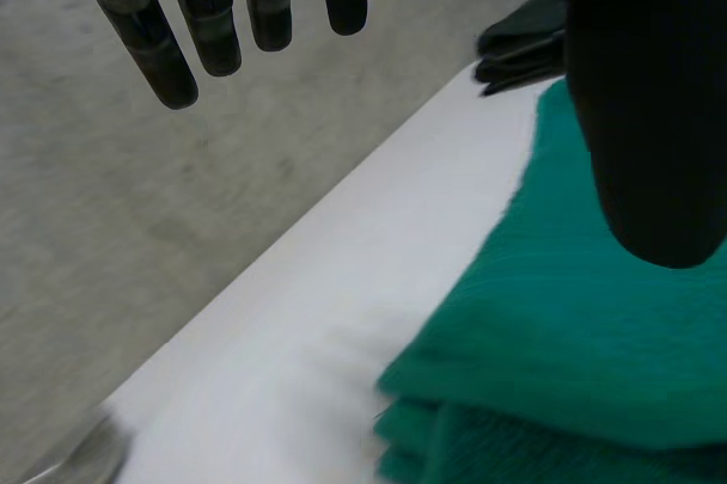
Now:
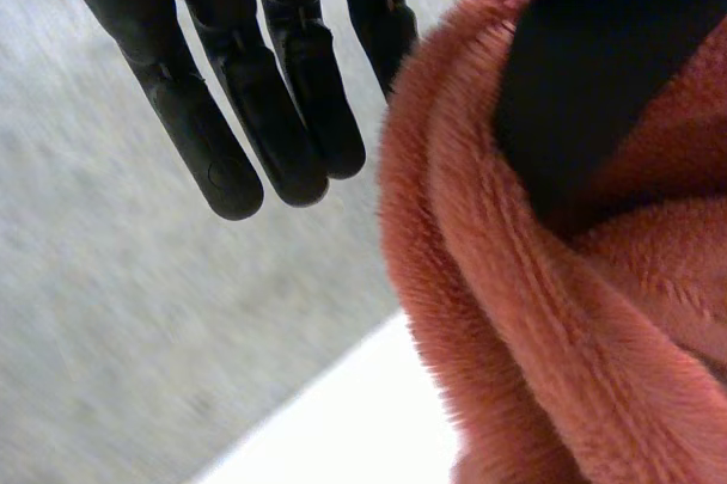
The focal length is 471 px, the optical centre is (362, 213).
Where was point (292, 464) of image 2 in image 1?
[370, 194]
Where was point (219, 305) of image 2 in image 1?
[281, 78]
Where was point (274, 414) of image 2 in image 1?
[348, 172]
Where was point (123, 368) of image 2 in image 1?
[211, 138]
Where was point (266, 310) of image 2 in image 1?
[325, 81]
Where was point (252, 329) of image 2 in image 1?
[316, 99]
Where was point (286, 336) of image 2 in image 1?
[348, 104]
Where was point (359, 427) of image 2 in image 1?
[425, 158]
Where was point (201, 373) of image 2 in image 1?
[278, 140]
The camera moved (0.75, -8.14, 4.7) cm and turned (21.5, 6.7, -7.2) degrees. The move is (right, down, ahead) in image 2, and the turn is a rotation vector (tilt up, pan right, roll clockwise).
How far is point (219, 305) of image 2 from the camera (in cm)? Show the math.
Same point in image 1: (281, 78)
Lens distortion: small
With the camera's turn undone = (281, 78) rotated by (-21.5, -6.7, 7.2) degrees = (233, 245)
Parallax in y = 245 − 305 = -60 px
Pixels from centre = 245 − 213 = 32 px
Depth = (focal length × move down − pixels from centre × move ahead) ÷ parallax = (471 × (-8.14) − 32 × 4.7) ÷ (-60) = (-3833.94 − 150.4) ÷ (-60) = -3984.34 ÷ (-60) = 66.4 cm
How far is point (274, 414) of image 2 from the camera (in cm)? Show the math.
Same point in image 1: (348, 172)
Lens distortion: small
With the camera's turn undone = (348, 172) rotated by (-21.5, -6.7, 7.2) degrees = (284, 348)
Parallax in y = 348 − 414 = -66 px
Pixels from centre = 348 − 213 = 135 px
Depth = (focal length × move down − pixels from centre × move ahead) ÷ parallax = (471 × (-8.14) − 135 × 4.7) ÷ (-66) = (-3833.94 − 634.5) ÷ (-66) = -4468.44 ÷ (-66) = 67.7 cm
